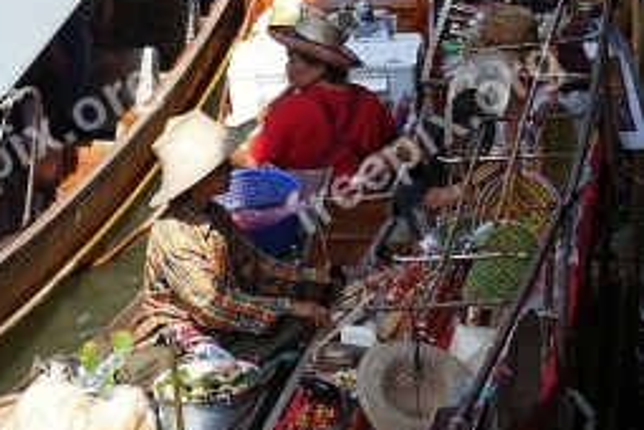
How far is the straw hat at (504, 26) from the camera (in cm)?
974.2
